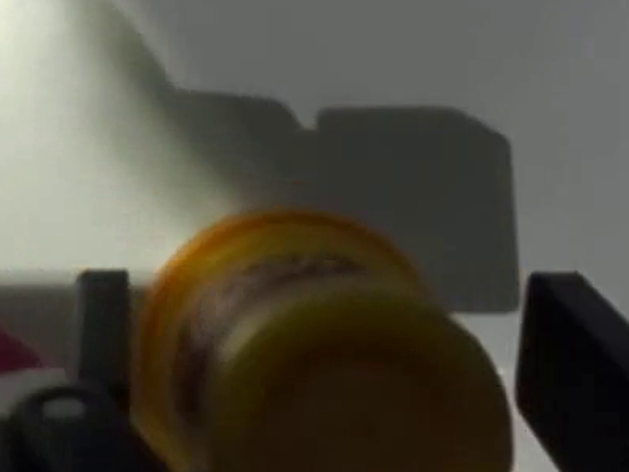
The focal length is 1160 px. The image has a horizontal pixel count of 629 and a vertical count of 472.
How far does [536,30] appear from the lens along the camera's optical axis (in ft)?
0.665

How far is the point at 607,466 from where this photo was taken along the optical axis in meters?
0.148

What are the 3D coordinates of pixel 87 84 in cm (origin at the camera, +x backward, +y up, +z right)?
(-19.0, 2.5, -3.8)

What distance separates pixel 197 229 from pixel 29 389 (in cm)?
6.6

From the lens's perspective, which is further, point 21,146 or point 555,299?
point 21,146

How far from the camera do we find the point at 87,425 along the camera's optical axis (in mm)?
119

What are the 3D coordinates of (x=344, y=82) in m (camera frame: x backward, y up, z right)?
(-0.198, 0.026, 0.005)

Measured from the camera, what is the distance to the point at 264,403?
0.481ft

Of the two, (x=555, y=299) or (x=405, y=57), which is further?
(x=405, y=57)

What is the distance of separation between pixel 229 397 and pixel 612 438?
4.5 cm

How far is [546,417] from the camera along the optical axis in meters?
0.168

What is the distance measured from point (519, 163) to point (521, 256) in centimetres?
1.6

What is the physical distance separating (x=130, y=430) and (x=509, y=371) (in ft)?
0.342

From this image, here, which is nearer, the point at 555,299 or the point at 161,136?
the point at 555,299

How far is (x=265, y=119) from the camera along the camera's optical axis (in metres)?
0.196

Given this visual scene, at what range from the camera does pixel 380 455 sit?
149 mm

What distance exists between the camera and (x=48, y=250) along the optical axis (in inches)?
7.52

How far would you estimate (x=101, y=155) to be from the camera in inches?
7.53

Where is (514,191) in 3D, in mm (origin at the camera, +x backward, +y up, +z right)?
(-205, 8, 33)

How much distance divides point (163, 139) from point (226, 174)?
0.040 feet

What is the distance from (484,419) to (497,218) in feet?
0.188
